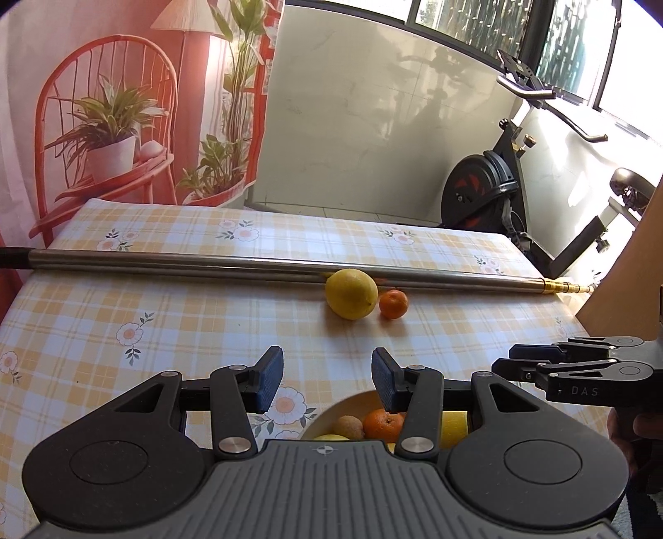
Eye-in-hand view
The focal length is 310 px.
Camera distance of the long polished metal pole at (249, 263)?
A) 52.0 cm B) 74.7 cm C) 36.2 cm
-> C)
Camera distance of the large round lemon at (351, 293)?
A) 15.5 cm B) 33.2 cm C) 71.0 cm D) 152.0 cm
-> B)
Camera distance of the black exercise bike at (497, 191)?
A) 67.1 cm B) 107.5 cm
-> B)
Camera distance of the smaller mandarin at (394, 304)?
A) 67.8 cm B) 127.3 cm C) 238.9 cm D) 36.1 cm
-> D)
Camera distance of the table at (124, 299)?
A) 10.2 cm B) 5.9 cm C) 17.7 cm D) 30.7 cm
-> D)
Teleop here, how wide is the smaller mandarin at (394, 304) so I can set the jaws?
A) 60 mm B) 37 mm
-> B)
